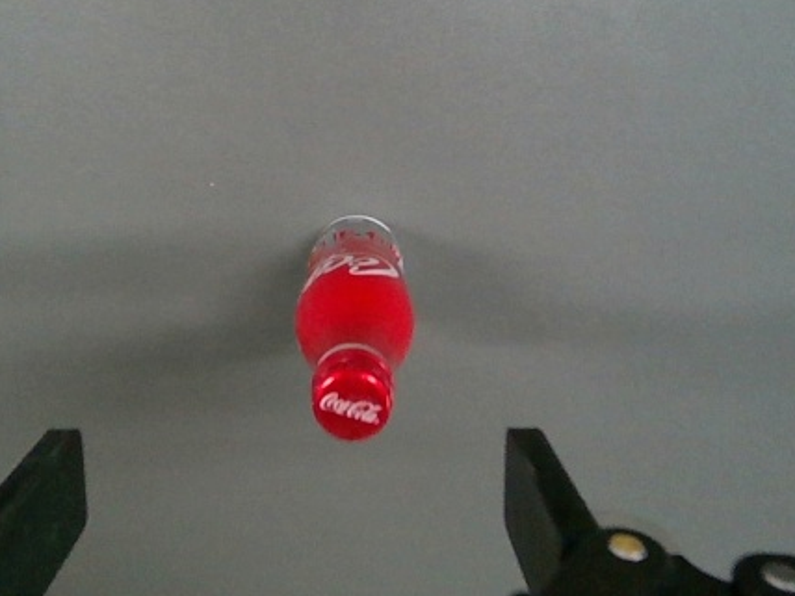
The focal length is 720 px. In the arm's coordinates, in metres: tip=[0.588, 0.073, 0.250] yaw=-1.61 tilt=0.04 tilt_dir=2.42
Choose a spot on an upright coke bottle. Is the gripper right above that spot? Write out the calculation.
Upright coke bottle: at (357, 342)
Where the gripper would land: (321, 252)
Error right in the image ≈ 0.016 m
Error up in the image ≈ -0.013 m
Image right, in the arm's axes = (cos(yaw), sin(yaw)) = (cos(-1.61), sin(-1.61)) = (-0.039, -0.999)
Image up, in the arm's axes = (-sin(yaw), cos(yaw)) = (0.999, -0.039)
Move = error right · image right + error up · image up = 0.016 · (-0.039, -0.999) + (-0.013) · (0.999, -0.039) = (-0.014, -0.015) m
Goal = tip + move = (0.588, 0.073) + (-0.014, -0.015) = (0.574, 0.058) m
Distance to move = √((-0.014)² + (-0.015)²) = 0.021 m
Lined up (within 0.02 m)? 0.021 ≥ 0.02, so no
